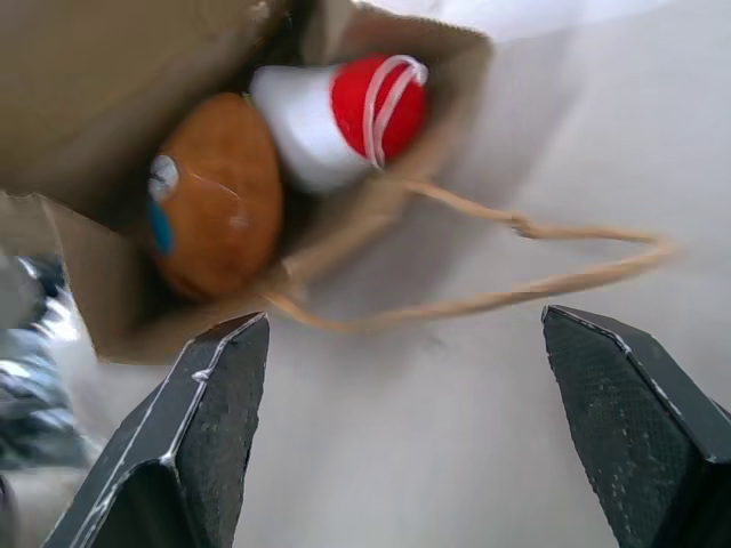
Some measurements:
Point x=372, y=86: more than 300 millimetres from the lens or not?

no

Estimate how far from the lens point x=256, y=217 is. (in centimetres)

19.2 centimetres

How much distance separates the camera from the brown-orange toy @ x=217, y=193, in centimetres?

18.5 centimetres

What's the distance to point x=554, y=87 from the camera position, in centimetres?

19.6 centimetres

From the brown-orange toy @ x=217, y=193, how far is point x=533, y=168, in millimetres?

130 millimetres

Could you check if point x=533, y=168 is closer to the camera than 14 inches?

yes

